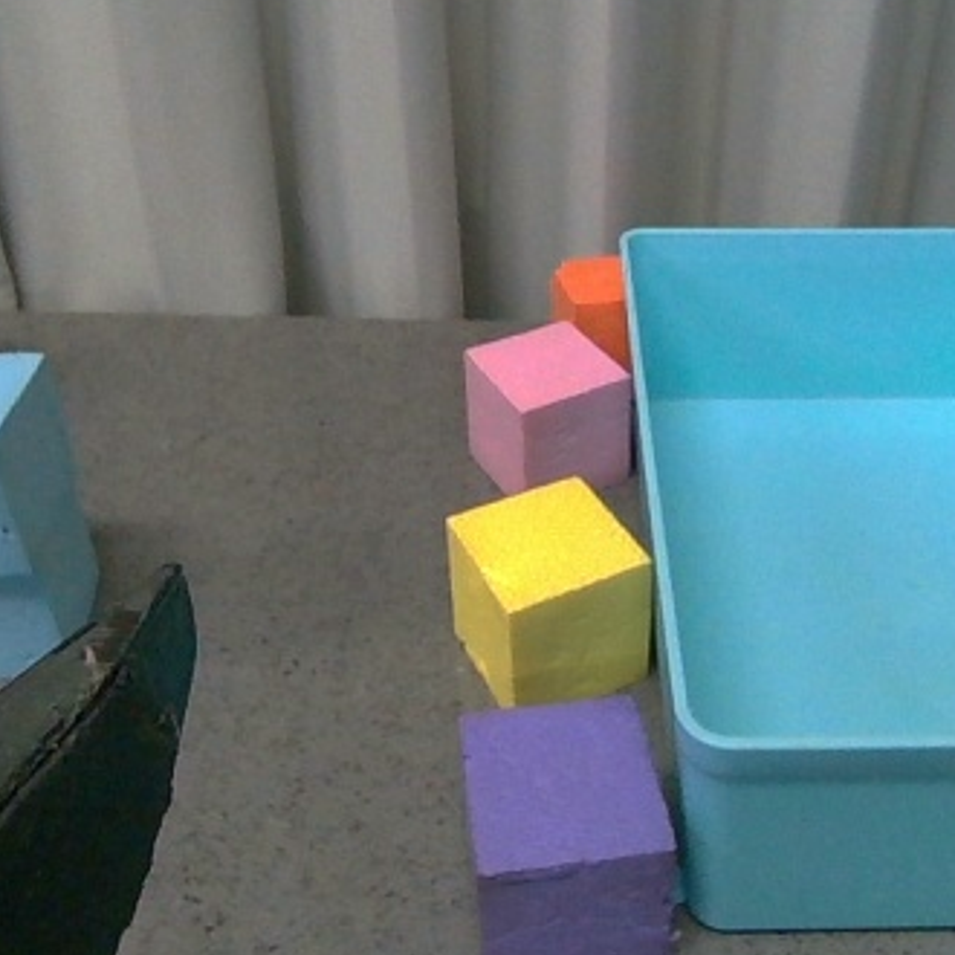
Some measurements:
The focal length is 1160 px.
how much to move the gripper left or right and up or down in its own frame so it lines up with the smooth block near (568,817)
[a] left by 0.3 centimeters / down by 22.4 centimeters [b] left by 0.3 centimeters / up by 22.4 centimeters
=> [a]
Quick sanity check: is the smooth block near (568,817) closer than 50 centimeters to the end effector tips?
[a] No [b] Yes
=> [b]
